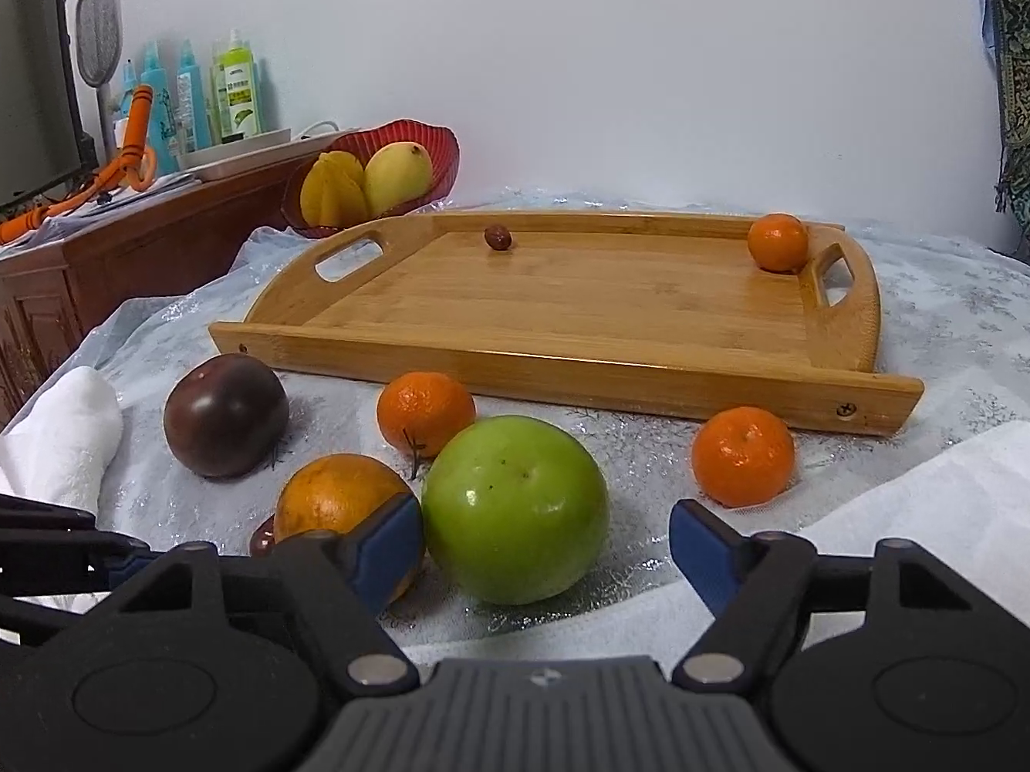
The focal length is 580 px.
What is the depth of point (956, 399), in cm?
22.3
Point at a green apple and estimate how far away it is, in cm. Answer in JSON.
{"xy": [517, 507], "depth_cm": 14.9}
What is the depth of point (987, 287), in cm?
36.2
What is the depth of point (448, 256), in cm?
44.6
